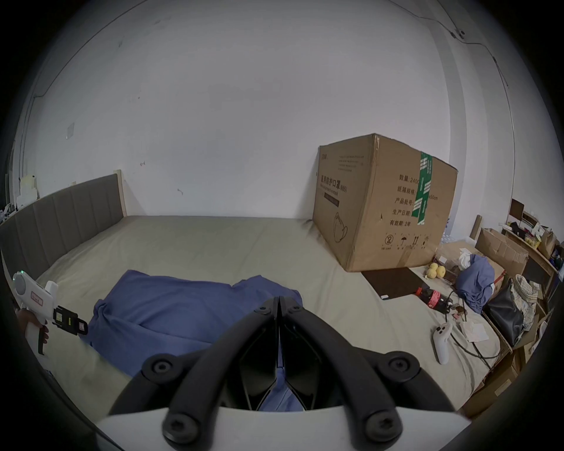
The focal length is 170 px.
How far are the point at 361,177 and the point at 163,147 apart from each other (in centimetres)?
121.2

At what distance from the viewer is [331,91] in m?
0.831

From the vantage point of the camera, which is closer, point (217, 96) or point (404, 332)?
point (404, 332)

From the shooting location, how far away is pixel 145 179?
3.091 ft

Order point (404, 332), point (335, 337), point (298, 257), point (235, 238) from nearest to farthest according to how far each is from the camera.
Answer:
point (335, 337), point (404, 332), point (298, 257), point (235, 238)

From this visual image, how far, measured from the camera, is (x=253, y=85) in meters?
0.798

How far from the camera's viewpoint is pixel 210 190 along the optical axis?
1.033m

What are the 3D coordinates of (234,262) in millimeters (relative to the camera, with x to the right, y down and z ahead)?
(-181, 136, 605)

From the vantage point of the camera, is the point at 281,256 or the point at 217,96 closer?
the point at 281,256

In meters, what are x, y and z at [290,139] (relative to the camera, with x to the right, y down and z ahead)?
(0.055, -0.542, 0.955)

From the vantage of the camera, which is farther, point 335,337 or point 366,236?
point 366,236

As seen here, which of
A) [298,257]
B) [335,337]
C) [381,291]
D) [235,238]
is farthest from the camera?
[235,238]

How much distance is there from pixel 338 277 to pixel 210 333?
450 mm

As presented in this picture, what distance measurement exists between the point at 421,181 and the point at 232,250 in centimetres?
81.1

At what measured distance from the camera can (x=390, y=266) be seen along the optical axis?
0.601 metres

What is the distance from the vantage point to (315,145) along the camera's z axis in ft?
3.211

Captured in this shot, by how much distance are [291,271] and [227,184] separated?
2.406 feet

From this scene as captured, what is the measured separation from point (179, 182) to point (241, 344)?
3.974 ft

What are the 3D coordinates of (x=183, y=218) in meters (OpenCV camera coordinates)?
(-0.667, -0.054, 1.004)

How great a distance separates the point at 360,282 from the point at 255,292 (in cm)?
36.9

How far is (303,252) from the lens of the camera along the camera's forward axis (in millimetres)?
708

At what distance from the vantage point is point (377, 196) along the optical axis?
485mm

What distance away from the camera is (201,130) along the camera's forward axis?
88.1 centimetres
